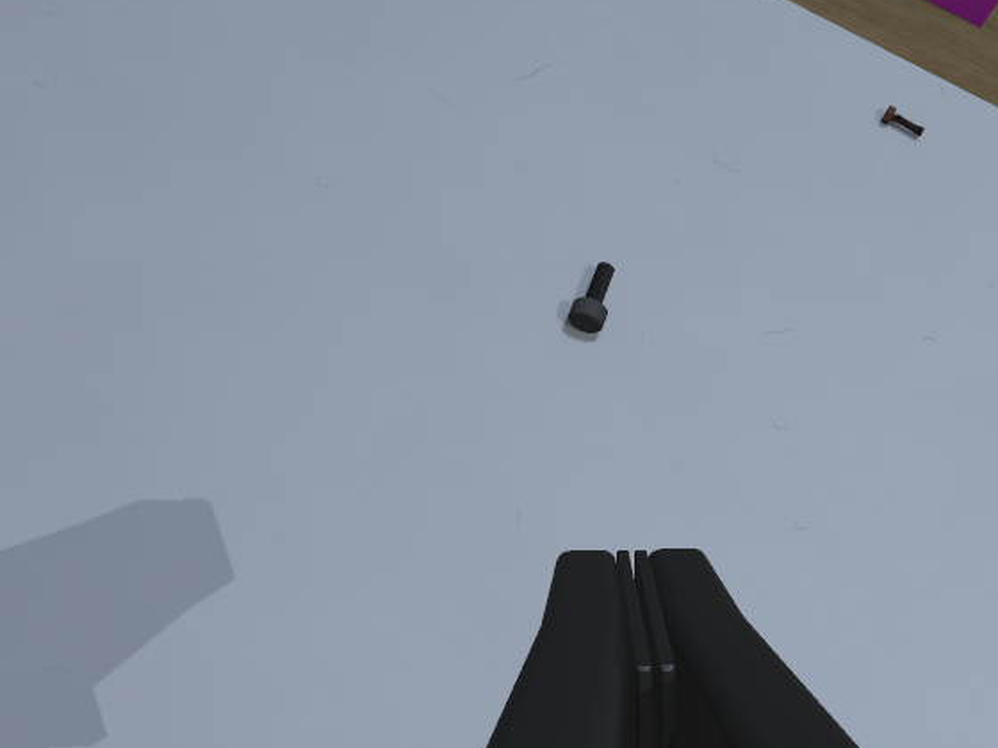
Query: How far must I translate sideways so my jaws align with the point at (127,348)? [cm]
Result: Left by 17.8 cm
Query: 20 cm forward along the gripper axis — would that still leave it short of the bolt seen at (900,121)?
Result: Yes
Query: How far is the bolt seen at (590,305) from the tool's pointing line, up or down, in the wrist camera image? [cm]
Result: Up by 1.6 cm
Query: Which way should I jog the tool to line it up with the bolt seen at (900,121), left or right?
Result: Right
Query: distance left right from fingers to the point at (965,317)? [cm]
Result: Right by 17.4 cm
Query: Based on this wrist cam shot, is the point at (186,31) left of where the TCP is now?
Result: Yes
